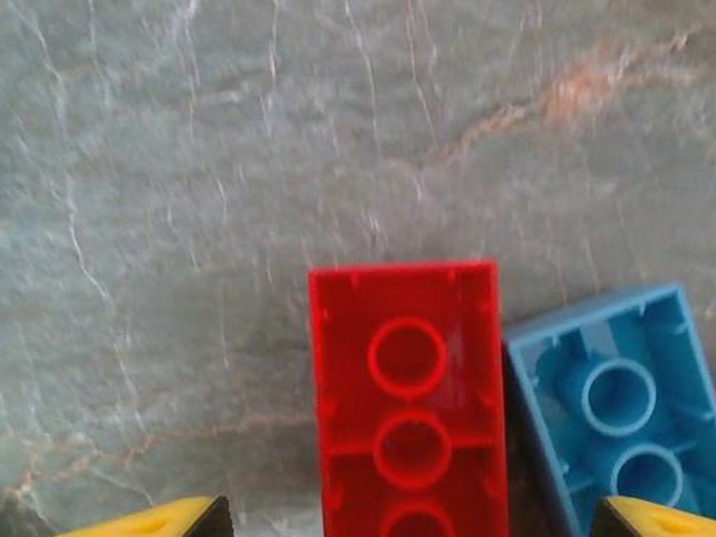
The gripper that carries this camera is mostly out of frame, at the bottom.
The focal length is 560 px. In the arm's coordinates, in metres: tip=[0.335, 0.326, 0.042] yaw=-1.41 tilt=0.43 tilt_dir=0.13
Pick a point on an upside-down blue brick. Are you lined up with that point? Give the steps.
Upside-down blue brick: at (624, 418)
Going straight down, the gripper lands at: (410, 517)
Gap right in the picture ≈ 0.038 m
Gap up in the picture ≈ 0.017 m
Picture right, in the arm's axes = (cos(yaw), sin(yaw)) = (cos(-1.41), sin(-1.41)) = (0.160, -0.987)
Picture up, in the arm's axes = (-sin(yaw), cos(yaw)) = (0.987, 0.160)
Move = gap right × picture right + gap up × picture up = 0.038 × (0.160, -0.987) + 0.017 × (0.987, 0.160) = (0.023, -0.035) m
New position = tip + move = (0.335, 0.326) + (0.023, -0.035) = (0.358, 0.291) m
Length of the move = √(0.023² + (-0.035)²) = 0.042 m
Lined up (within 0.02 m)? 0.042 ≥ 0.02, so no
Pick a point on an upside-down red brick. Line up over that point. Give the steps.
Upside-down red brick: at (410, 460)
Going straight down, the gripper lands at: (410, 517)
Gap right in the picture ≈ 0.000 m
Gap up in the picture ≈ 0.009 m
Picture right, in the arm's axes = (cos(yaw), sin(yaw)) = (cos(-1.41), sin(-1.41)) = (0.160, -0.987)
Picture up, in the arm's axes = (-sin(yaw), cos(yaw)) = (0.987, 0.160)
Move = gap right × picture right + gap up × picture up = 0.000 × (0.160, -0.987) + 0.009 × (0.987, 0.160) = (0.009, 0.001) m
New position = tip + move = (0.335, 0.326) + (0.009, 0.001) = (0.344, 0.327) m
Length of the move = √(0.009² + 0.001²) = 0.009 m
Lined up to begin with (within 0.02 m)? 0.009 < 0.02, so yes
